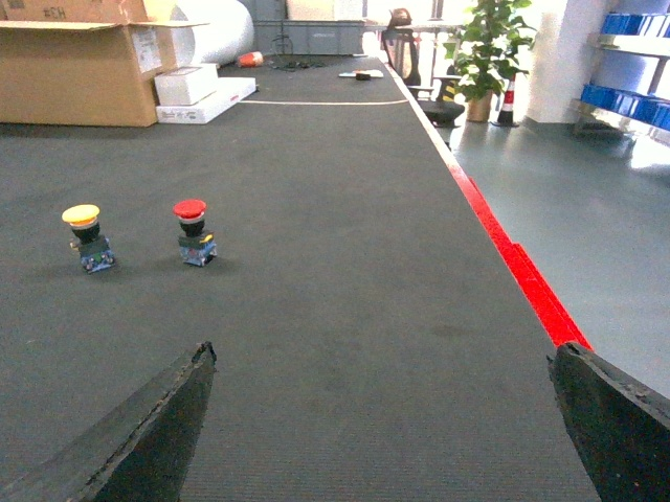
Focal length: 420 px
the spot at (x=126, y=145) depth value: 1.00 m
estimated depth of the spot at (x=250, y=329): 0.44 m
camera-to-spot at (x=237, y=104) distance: 1.43 m
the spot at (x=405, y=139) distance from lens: 1.07 m
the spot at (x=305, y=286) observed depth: 0.51 m
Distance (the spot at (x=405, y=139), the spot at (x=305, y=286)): 0.69 m
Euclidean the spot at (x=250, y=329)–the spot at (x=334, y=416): 0.14 m
